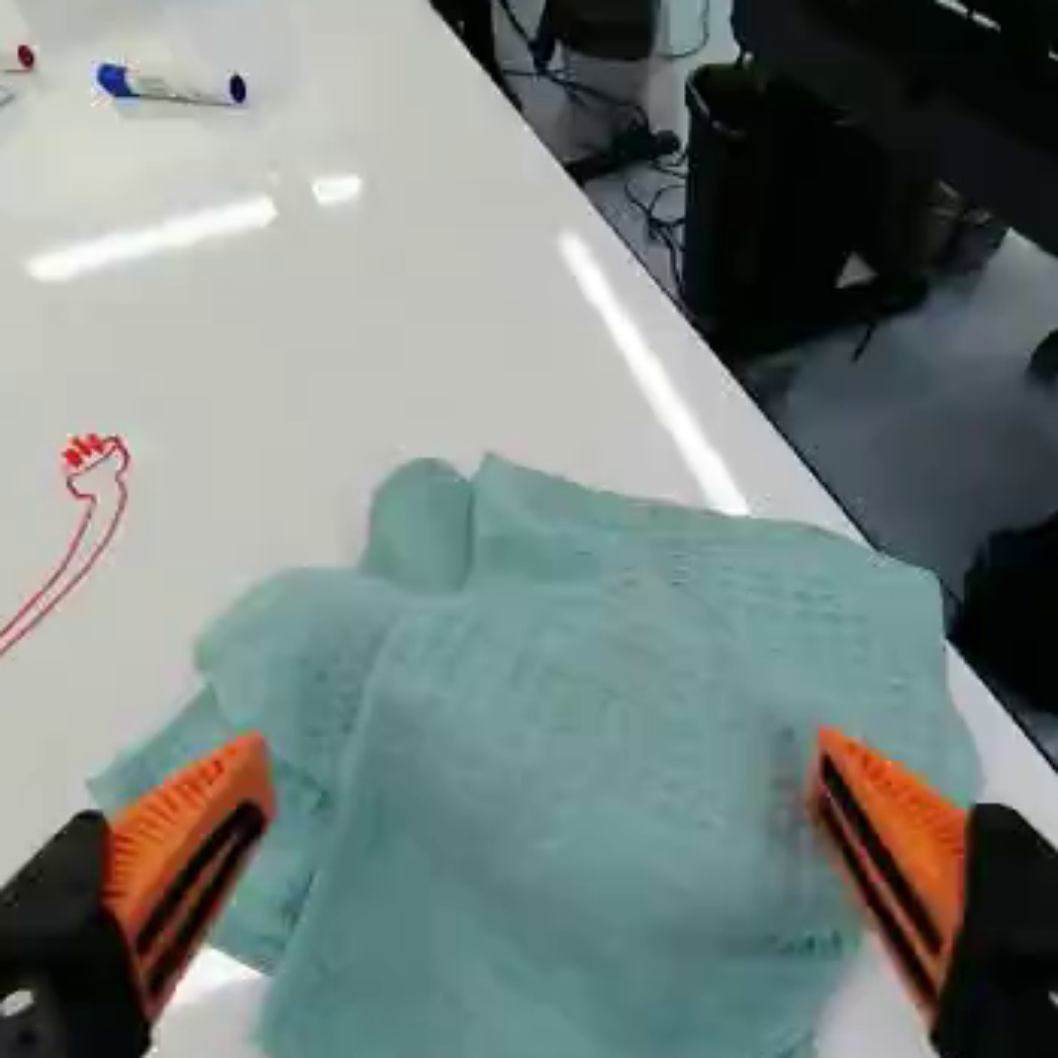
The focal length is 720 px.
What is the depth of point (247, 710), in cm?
21.0
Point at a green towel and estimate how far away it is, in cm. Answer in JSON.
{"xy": [541, 901], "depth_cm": 16.5}
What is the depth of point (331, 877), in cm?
18.6
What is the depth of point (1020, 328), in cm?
141.5
